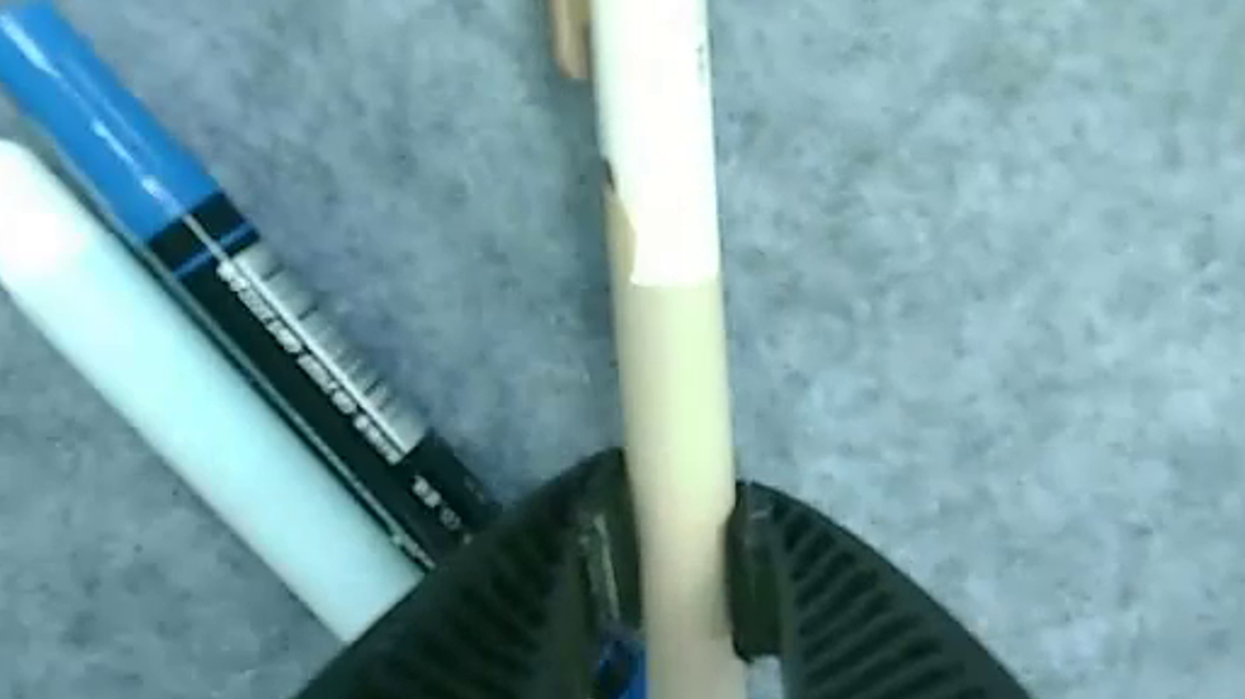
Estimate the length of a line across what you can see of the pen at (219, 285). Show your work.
Real span: about 1.0 cm
Edge pixels: (192, 309), (266, 244)
Apparent span = sqrt((266 - 192)^2 + (309 - 244)^2) = 98 px
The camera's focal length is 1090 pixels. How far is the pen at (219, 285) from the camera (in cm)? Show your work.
Distance = focal length * real span / apparent span = 1090 * 1.0 / 98 = 11.1 cm
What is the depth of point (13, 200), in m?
0.110
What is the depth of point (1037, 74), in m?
0.116
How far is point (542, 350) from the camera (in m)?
0.126
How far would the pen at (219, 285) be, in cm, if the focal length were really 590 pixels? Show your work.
Distance = focal length * real span / apparent span = 590 * 1.0 / 98 = 6.0 cm
